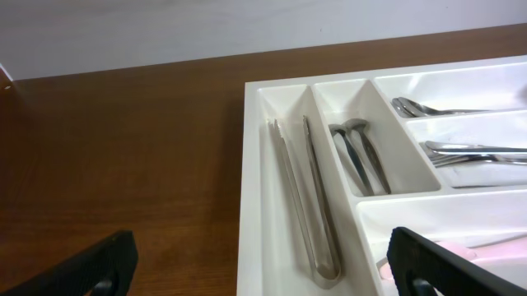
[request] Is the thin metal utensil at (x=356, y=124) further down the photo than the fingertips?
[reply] No.
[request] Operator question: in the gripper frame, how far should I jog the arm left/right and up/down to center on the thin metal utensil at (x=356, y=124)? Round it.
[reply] Right 0.12 m, down 0.06 m.
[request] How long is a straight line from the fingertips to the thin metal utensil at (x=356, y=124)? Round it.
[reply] 0.30 m.
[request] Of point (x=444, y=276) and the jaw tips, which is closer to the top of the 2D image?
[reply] The jaw tips.
